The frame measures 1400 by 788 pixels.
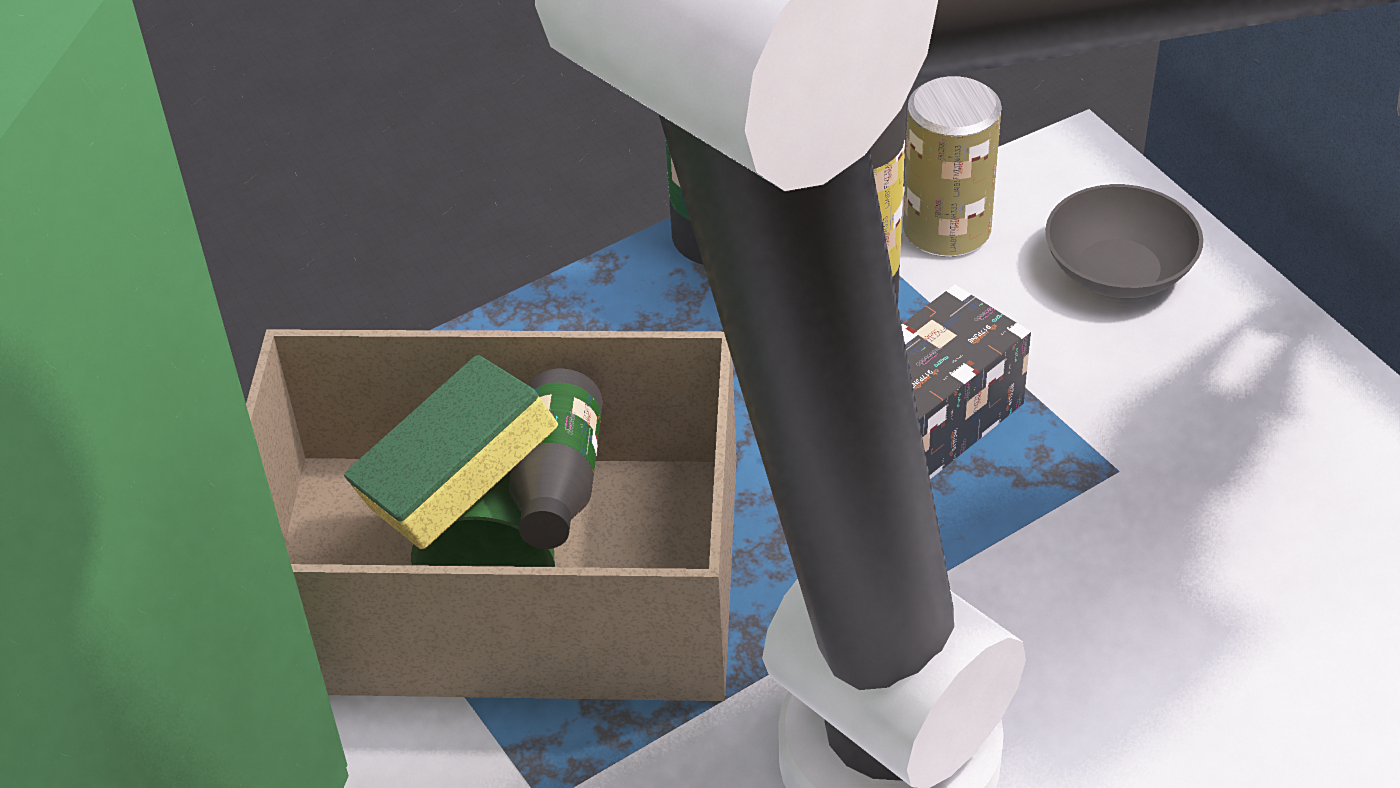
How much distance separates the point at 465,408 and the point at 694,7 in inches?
23.17

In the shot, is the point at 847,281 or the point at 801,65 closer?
the point at 801,65

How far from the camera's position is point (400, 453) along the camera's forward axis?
1.264 m

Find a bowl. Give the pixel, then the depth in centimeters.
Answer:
(1123, 239), 154.9 centimeters

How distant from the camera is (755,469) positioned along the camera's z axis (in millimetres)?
1408

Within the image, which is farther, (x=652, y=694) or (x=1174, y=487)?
(x=1174, y=487)

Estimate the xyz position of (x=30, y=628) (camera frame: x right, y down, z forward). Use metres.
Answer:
(-0.271, 0.095, 0.846)

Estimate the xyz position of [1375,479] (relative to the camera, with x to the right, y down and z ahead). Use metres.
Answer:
(0.446, 0.056, 1.381)

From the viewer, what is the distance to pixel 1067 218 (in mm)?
1539

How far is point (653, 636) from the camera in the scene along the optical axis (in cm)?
123.4

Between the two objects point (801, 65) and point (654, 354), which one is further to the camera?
point (654, 354)

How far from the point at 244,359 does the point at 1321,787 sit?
146.6cm

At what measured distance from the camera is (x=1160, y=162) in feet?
5.711

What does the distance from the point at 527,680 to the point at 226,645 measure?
26.8cm

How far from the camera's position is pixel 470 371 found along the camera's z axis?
1.293m

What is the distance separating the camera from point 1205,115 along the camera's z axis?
1.659 meters

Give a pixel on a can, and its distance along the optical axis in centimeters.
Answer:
(951, 165), 148.1 centimeters

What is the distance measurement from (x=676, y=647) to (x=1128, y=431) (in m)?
0.375

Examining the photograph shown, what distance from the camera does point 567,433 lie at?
1275mm
